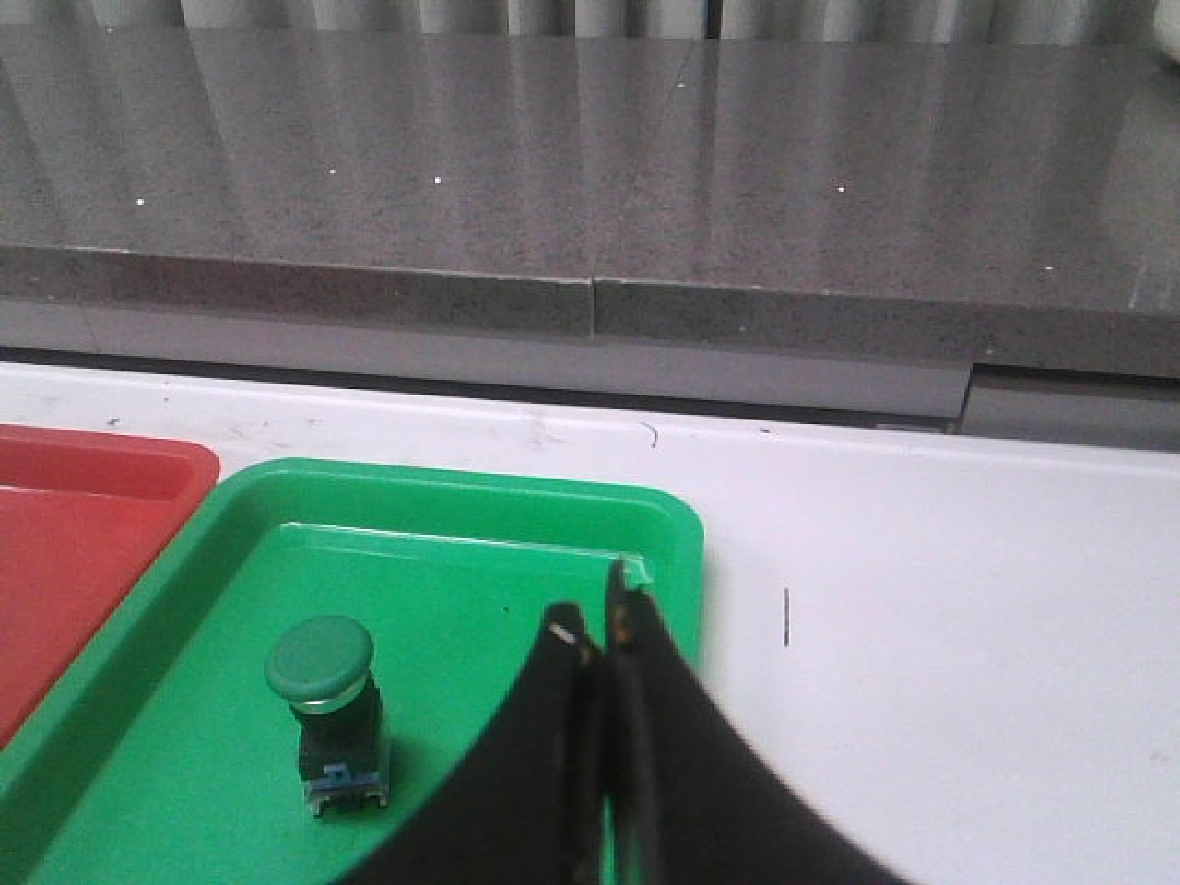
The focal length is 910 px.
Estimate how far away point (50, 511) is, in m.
0.519
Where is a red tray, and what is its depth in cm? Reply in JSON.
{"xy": [93, 502], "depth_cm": 52.4}
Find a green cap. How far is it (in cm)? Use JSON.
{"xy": [318, 664], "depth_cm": 32.3}
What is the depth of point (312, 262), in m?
0.569
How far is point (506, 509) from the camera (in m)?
0.483
